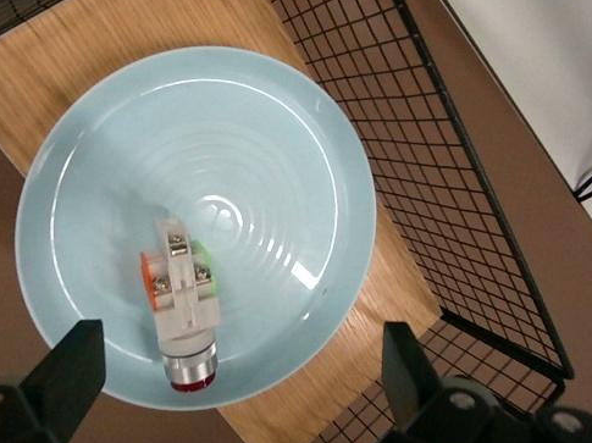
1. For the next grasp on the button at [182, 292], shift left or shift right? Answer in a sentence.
Compared with the jaws, the button at [182, 292] is off to the left.
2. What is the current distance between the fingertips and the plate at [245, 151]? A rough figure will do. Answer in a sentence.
The plate at [245, 151] is located 11 centimeters from the end effector's fingertips.
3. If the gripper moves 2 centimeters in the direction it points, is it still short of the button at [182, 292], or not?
yes
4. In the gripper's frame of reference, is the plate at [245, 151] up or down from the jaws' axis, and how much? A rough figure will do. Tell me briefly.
The gripper should go 6 centimeters up.
